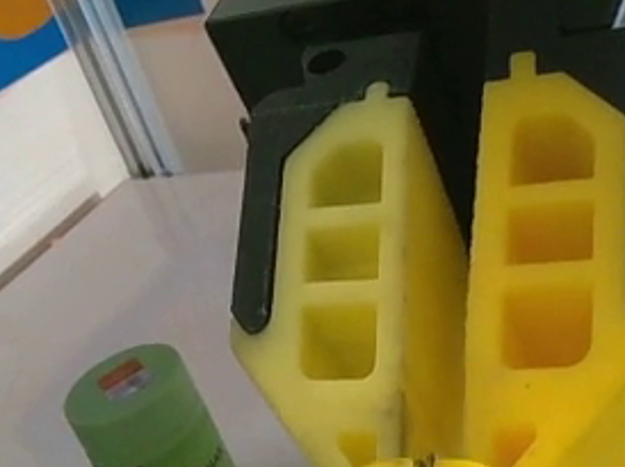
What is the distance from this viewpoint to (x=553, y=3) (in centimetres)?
12.1

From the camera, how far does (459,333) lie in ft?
0.43

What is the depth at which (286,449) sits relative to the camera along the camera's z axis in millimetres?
471

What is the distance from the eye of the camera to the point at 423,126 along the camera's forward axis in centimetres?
12.9

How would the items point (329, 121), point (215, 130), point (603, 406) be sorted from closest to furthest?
point (603, 406)
point (329, 121)
point (215, 130)

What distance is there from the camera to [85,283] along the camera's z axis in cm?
73.0

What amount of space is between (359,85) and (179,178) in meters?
0.74

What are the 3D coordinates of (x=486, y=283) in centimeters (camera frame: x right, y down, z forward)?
(2.1, 0.6, 10.7)

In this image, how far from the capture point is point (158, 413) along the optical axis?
14.20 inches

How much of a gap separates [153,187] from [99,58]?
14.9cm

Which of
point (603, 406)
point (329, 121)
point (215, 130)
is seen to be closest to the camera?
point (603, 406)

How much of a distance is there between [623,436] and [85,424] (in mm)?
292

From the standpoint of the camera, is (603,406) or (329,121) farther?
(329,121)

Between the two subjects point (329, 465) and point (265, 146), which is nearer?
point (329, 465)

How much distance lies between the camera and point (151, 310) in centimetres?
65.1

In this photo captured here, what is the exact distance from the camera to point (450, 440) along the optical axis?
0.399ft

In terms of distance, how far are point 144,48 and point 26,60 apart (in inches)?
4.52

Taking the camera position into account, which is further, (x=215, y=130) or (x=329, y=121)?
(x=215, y=130)

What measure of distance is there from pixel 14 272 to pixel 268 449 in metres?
0.42

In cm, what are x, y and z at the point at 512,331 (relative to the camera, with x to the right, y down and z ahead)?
(2.4, 1.2, 10.7)

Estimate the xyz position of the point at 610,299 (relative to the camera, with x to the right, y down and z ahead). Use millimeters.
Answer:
(34, 8, 100)

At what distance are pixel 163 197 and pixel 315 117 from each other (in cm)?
72.2

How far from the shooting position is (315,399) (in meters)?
0.11
